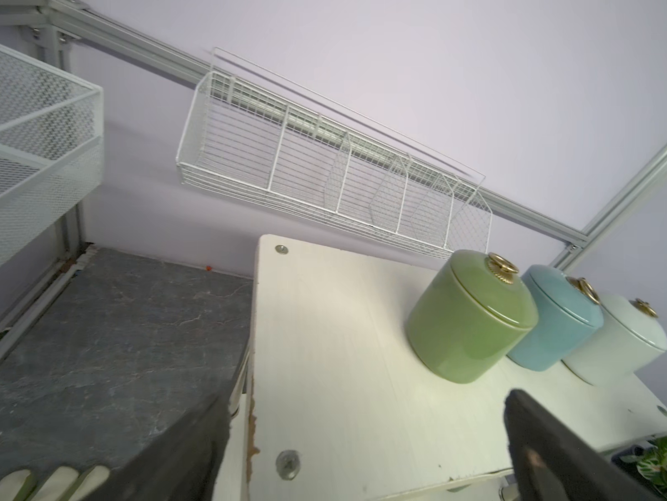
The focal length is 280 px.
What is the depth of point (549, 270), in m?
0.28
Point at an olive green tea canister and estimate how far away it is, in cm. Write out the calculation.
Pixel: (475, 312)
Edges: (422, 360), (516, 267)
Span in the image = sqrt((516 - 422)^2 + (360 - 267)^2) = 132 px
True span: about 10.0 cm
Depth = focal length * true span / span in the image = 280 * 10.0 / 132 = 21.2 cm
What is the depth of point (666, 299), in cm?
65.2
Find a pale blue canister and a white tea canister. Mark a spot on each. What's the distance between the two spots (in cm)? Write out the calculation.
Pale blue canister: pixel (567, 299), depth: about 25.1 cm
White tea canister: pixel (630, 341), depth: about 27.3 cm
Offset in the image plane: about 8.9 cm
Depth offset = 27.3 - 25.1 = 2.2 cm
Straight-line distance = sqrt(offset in the image plane^2 + depth offset^2) = sqrt(8.9^2 + 2.2^2) = 9.2 cm
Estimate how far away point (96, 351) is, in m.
0.44
